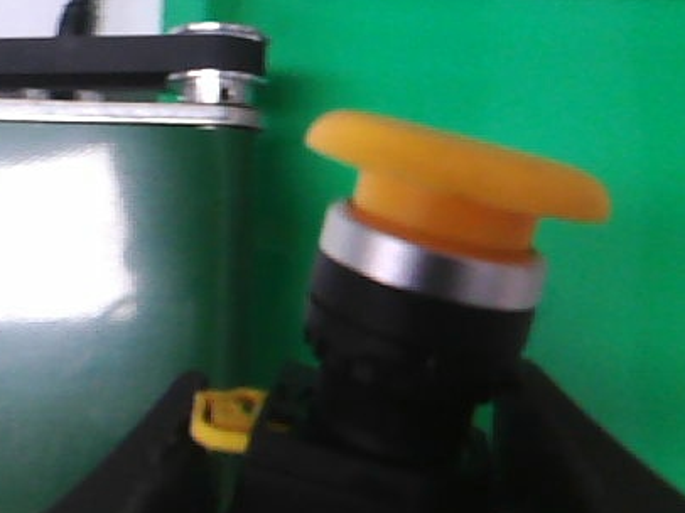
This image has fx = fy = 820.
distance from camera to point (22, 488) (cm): 20.6
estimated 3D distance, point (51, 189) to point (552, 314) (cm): 17.6
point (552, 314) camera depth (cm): 29.6
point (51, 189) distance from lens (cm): 20.8
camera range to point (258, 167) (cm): 28.1
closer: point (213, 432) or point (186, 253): point (213, 432)
